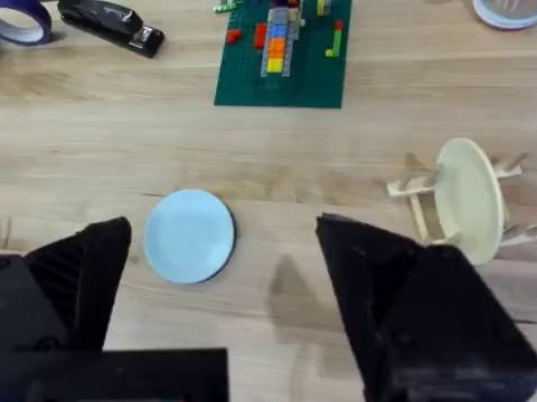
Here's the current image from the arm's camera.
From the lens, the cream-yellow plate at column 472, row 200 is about thirty-six centimetres away.
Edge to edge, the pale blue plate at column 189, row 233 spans twelve centimetres.
